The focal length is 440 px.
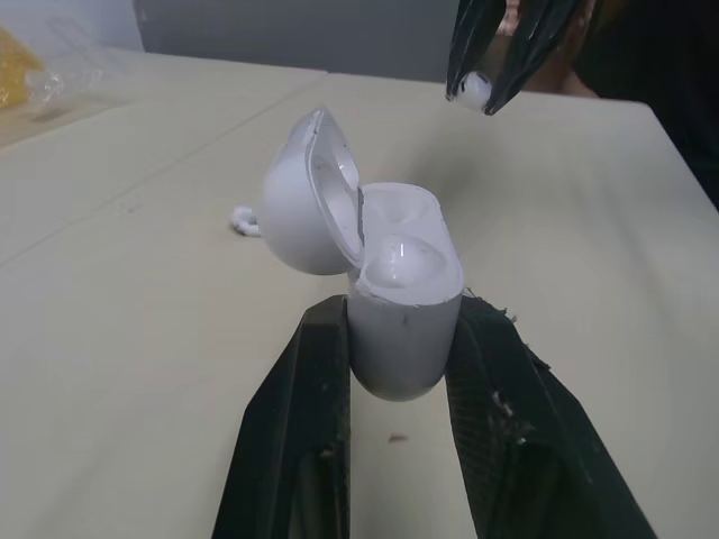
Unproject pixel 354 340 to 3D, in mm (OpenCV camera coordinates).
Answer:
(-1, 13, 82)

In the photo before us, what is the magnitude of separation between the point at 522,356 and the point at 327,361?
3.1 cm

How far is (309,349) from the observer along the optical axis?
0.071 meters

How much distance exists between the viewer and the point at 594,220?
0.933ft

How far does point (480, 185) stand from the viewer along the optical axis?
0.311 metres

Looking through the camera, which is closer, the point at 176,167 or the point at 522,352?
the point at 522,352

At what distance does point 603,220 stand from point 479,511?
0.878 feet

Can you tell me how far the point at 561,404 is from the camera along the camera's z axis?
6.5cm

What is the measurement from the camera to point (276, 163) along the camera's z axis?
0.075m

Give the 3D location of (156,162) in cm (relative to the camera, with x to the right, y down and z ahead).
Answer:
(-15.4, -8.2, 33.0)

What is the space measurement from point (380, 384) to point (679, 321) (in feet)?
0.665

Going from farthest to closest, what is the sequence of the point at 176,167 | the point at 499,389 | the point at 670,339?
1. the point at 176,167
2. the point at 670,339
3. the point at 499,389

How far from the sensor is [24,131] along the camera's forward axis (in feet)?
1.211

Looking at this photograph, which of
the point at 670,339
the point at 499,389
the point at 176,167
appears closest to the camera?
the point at 499,389

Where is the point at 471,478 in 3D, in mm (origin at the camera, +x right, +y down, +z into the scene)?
(18, 34, 72)

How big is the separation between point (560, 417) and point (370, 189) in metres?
0.057

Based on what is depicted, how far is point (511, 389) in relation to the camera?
0.064 m

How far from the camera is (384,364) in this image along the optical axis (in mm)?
79

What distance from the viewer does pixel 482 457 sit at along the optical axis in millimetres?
66

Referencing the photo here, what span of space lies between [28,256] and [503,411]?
0.262 meters

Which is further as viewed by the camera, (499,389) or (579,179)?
(579,179)

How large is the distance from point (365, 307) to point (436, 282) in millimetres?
13

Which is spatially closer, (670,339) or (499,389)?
(499,389)
